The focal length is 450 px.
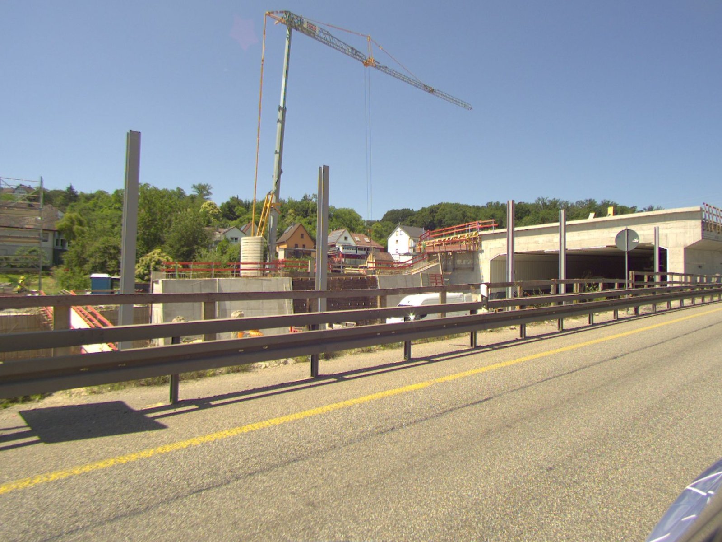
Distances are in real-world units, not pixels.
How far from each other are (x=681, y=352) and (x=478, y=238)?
136 ft

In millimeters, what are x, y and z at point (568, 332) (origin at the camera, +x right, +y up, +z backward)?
(5080, -1436, -11237)

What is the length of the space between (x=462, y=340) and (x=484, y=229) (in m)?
40.9

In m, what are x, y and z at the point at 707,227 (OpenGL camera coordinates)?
(26.19, 3.19, -35.15)

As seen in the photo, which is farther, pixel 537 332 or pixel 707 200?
pixel 707 200

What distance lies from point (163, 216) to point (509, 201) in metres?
71.8

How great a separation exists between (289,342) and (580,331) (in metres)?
21.4

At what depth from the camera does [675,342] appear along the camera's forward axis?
9.66 meters

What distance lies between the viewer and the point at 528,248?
45177 millimetres

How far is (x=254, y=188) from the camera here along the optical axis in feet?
152

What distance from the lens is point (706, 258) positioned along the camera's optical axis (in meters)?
39.4

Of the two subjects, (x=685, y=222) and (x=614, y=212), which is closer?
(x=685, y=222)

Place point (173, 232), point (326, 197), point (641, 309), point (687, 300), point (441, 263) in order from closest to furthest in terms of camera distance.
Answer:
1. point (326, 197)
2. point (641, 309)
3. point (687, 300)
4. point (441, 263)
5. point (173, 232)

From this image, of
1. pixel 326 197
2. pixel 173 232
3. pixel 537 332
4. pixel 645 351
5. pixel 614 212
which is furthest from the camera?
pixel 173 232

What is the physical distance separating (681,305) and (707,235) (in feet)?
66.6

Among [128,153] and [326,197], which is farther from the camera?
[326,197]

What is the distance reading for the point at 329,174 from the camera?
12364 millimetres

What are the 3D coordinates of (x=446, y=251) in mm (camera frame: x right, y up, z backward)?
(9748, 2155, -51988)

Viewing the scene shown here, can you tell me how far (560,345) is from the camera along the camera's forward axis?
9.27 m

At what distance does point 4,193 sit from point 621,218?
156ft

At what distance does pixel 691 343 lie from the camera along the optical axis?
375 inches

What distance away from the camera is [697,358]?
791cm

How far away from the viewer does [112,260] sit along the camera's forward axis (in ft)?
182
